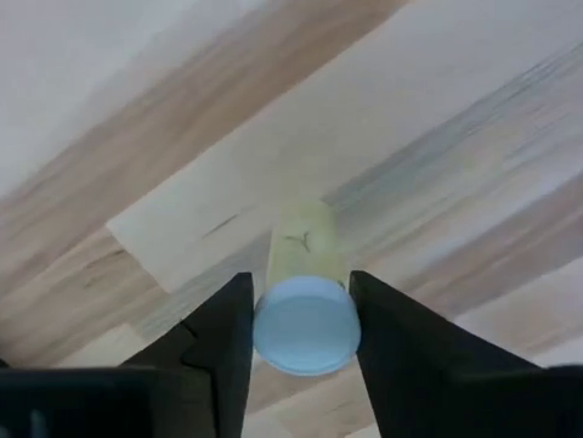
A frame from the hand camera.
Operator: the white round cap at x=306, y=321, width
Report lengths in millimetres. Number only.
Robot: 24
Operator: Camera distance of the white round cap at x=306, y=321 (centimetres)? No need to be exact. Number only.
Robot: 9
